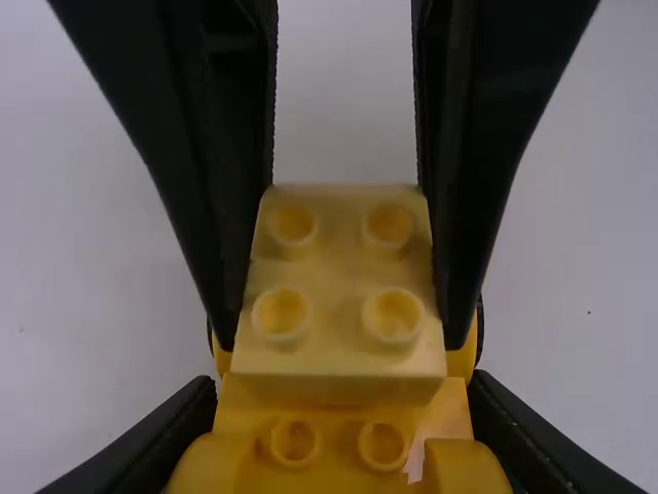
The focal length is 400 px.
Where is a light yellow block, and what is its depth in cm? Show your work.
Location: (332, 246)
Opposite edges: (338, 186), (338, 403)
Span in the image = 403 - 186 = 217 px
Physical span ≈ 4.1 cm
Depth = focal length * physical span / span in the image = 400 * 4.1 / 217 = 7.6 cm
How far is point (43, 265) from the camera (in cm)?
12.7
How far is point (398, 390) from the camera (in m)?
0.070
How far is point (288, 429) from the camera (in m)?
0.073
